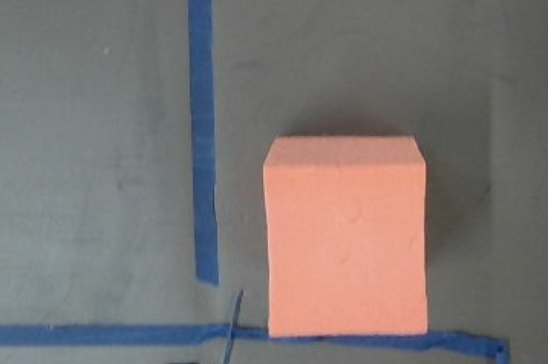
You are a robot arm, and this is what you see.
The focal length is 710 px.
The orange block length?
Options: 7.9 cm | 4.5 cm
7.9 cm

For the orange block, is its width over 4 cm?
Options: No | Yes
Yes

